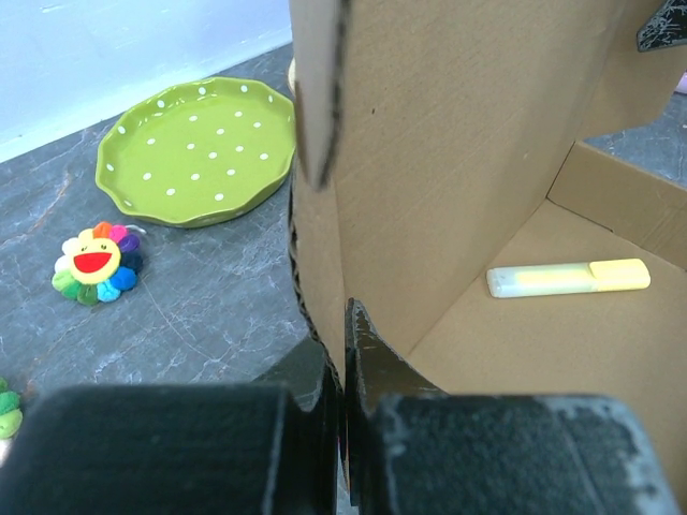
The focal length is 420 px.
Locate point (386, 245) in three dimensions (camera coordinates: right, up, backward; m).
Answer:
(0.015, 0.005, -0.171)

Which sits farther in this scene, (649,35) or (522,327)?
(522,327)

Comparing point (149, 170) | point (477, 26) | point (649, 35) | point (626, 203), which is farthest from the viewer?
point (149, 170)

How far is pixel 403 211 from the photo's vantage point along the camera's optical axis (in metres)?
0.166

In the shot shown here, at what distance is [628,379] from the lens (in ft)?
0.906

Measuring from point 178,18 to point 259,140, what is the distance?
7.09 inches

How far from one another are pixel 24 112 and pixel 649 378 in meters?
0.600

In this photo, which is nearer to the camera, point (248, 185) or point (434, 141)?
point (434, 141)

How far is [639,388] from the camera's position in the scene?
27.2 centimetres

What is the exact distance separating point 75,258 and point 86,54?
0.233m

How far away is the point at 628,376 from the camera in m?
0.277

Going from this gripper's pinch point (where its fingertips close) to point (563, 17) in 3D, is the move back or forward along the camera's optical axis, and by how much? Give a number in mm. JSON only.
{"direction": "forward", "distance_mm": 40}

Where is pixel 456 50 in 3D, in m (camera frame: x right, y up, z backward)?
(0.035, 0.068, -0.136)

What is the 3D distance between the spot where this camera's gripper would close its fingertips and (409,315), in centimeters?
10.3

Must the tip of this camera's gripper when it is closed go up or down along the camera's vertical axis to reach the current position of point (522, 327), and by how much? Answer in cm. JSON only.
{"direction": "down", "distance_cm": 3.0}

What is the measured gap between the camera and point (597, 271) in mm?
304

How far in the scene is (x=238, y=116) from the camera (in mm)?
434

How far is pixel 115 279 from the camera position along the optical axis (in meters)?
0.331

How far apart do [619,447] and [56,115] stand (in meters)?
0.559

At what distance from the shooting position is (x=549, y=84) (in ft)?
0.716

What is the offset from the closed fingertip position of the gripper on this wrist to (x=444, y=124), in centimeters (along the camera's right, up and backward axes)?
(3.7, 6.8, -0.6)

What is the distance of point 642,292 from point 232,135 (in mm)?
382

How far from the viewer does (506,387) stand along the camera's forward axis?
0.275 m

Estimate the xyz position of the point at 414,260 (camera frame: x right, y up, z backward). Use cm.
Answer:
(3.1, -0.1, -20.4)

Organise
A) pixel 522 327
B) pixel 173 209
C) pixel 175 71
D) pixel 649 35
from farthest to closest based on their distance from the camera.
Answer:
pixel 175 71 → pixel 173 209 → pixel 522 327 → pixel 649 35

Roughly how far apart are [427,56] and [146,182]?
1.111 feet
